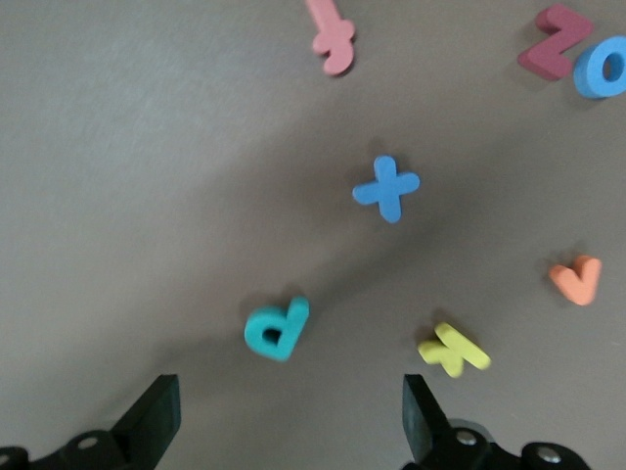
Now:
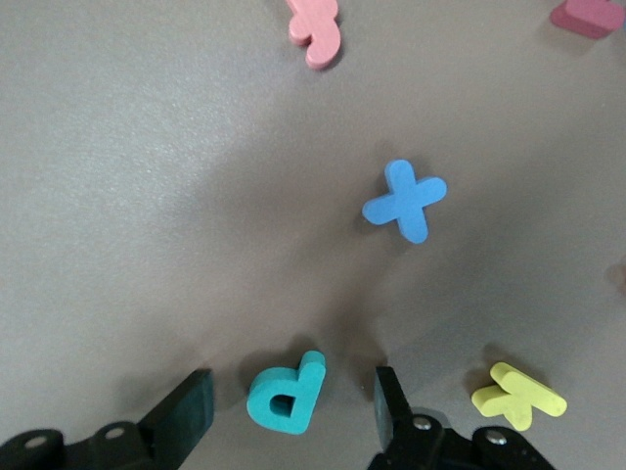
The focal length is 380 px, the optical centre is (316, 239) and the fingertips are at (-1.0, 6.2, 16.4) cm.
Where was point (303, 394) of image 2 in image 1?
[289, 330]
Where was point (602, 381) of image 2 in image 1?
[519, 346]
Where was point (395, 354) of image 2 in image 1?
[364, 308]
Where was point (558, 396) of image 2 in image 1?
[485, 354]
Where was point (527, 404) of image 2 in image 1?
[460, 357]
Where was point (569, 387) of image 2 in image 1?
[494, 347]
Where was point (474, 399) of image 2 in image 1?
[420, 348]
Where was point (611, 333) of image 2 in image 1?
[532, 310]
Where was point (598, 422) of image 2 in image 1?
[512, 377]
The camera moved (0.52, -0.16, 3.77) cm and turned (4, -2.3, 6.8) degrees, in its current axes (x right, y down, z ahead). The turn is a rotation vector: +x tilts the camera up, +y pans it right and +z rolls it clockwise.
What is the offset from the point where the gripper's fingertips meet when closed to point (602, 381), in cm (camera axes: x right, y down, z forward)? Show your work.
Same point in image 1: (519, 346)
Lens distortion: small
With the camera's turn undone = (519, 346) rotated by (-4, 2.3, -6.8) degrees = (557, 351)
Shift in x = 557 - 602 = -45 px
Pixels from centre = 557 - 316 = 241 px
Depth = (focal length · move right - pixels from centre · move ahead) / shift = (380 · 0.52 - 241 · 3.77) / (-45) = (197.6 - 908.57) / (-45) = -710.97 / (-45) = 15.8 cm
Right of the camera = (x - centre x) · depth / focal length = (602 - 316) · 15.8 / 380 = 11.9 cm
Down from the camera = (y - centre y) · depth / focal length = (381 - 239) · 15.8 / 380 = 5.9 cm
From the fingertips = (right, down, depth) - fingertips = (11.9, 5.9, 15.8) - (-1.0, 6.2, 16.4) = (12.9, -0.3, -0.6) cm
Is that point where the fingertips would close? no
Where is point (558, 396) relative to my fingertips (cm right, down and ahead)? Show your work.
Same point in image 1: (485, 354)
Lens distortion: small
With the camera's turn undone = (485, 354) rotated by (-4, 2.3, -6.8) degrees = (522, 363)
Shift in x = 522 - 558 = -36 px
Pixels from centre = 522 - 316 = 206 px
Depth = (focal length · move right - pixels from centre · move ahead) / shift = (380 · 0.52 - 206 · 3.77) / (-36) = (197.6 - 776.62) / (-36) = -579.02 / (-36) = 16.1 cm
Right of the camera ≈ 10.4 cm
Down from the camera ≈ 6.7 cm
From the fingertips = (right, down, depth) - fingertips = (10.4, 6.7, 16.1) - (-1.0, 6.2, 16.4) = (11.4, 0.5, -0.3) cm
Is that point where the fingertips would close? no
